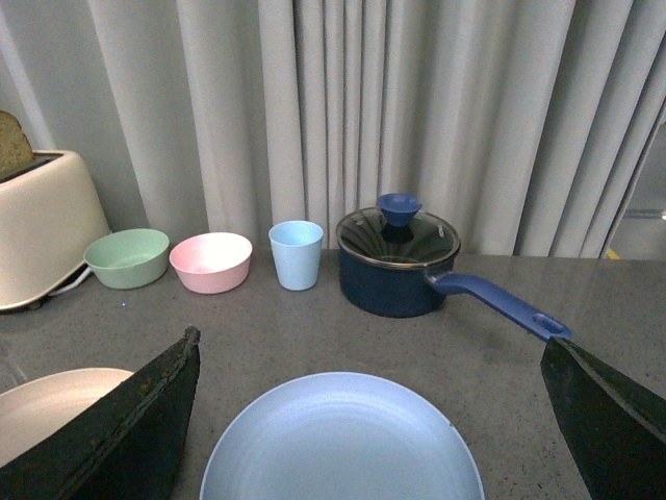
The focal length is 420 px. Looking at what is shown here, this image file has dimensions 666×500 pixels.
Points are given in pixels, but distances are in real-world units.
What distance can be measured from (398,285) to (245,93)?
0.353m

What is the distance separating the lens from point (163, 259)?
628 millimetres

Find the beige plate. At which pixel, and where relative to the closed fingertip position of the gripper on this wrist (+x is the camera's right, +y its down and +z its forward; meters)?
(52, 400), offset (-0.285, 0.121, 0.304)

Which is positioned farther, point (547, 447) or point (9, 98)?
point (9, 98)

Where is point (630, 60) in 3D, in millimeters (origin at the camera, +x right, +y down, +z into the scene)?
(375, -245, 519)

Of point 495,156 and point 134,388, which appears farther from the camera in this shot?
point 495,156

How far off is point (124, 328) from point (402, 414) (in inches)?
14.21

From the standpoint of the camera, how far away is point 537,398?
437 mm

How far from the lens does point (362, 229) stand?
0.580 metres

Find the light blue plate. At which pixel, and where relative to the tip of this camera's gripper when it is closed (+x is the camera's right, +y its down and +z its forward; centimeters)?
(343, 439), offset (0.2, 15.1, 29.0)

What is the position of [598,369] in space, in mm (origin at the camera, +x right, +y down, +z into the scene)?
(54, 23, 83)

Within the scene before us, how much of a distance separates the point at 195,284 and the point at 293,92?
29.9cm

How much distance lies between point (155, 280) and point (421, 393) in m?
0.418

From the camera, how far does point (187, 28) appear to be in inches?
20.43

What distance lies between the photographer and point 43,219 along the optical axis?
0.547 metres

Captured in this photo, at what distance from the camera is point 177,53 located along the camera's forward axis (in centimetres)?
58.3

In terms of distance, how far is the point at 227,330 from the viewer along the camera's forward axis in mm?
526

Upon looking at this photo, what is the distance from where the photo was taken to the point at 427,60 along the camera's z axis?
1.876 ft

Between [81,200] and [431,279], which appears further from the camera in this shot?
[81,200]
